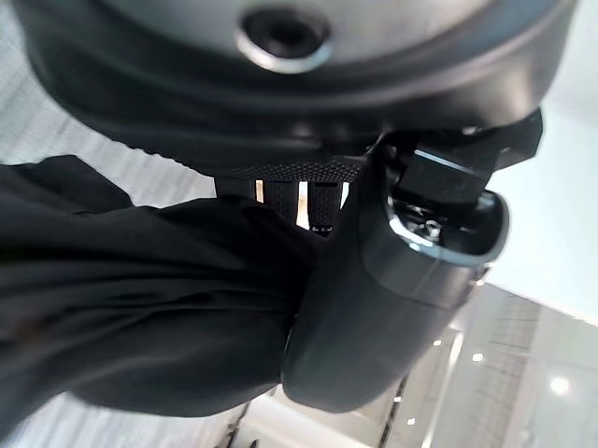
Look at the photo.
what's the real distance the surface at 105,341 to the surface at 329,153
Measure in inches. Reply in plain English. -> distance from the surface at 105,341 to the surface at 329,153 is roughly 4.2 in
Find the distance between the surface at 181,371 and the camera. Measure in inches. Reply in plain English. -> Seen from the camera, the surface at 181,371 lies at a depth of 4.5 in.
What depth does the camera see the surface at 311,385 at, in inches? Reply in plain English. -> The camera sees the surface at 311,385 at a depth of 3.8 in.
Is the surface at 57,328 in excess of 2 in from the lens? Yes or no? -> yes
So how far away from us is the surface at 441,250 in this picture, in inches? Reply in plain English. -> The surface at 441,250 lies at roughly 2.3 in from the camera.
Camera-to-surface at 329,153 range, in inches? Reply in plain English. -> The depth at the surface at 329,153 is 2.7 in.
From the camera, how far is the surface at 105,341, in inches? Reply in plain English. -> The surface at 105,341 appears at a camera distance of 4.1 in.
